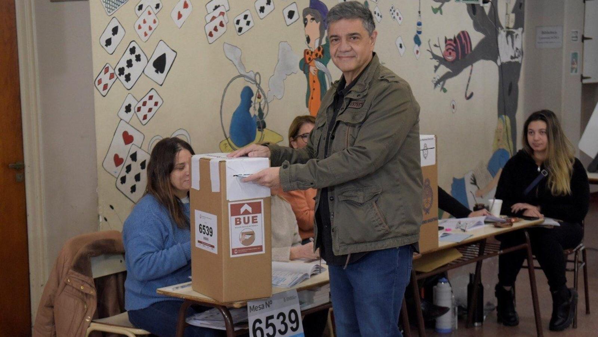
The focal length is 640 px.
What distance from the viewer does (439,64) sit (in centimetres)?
545

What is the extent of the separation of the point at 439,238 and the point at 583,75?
522 centimetres

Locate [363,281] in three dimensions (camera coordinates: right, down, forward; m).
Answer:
(0.20, 0.34, 1.96)

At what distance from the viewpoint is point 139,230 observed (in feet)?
8.06

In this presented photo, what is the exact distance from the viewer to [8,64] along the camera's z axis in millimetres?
3109

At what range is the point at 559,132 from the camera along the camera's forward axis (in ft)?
13.1

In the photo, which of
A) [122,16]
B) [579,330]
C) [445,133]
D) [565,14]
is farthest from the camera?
[565,14]

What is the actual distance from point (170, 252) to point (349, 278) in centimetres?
77

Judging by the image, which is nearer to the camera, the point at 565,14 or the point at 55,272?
the point at 55,272

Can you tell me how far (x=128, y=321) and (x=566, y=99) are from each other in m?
6.24

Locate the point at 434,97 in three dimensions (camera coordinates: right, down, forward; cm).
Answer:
(114, -60, 543)

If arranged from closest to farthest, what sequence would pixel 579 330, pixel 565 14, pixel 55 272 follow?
pixel 55 272 < pixel 579 330 < pixel 565 14

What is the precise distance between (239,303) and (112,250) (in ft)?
2.86

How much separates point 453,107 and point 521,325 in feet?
7.80

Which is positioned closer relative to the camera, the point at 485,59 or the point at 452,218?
the point at 452,218

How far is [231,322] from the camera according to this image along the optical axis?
2.17 m

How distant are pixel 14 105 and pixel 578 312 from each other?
140 inches

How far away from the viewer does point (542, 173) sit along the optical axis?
402 cm

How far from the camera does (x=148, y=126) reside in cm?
329

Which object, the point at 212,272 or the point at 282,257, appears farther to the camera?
the point at 282,257

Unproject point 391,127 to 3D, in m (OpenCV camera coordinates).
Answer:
(0.27, -0.12, 1.89)

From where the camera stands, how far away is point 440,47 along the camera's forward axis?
5.45 metres

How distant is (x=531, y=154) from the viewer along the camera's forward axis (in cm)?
411
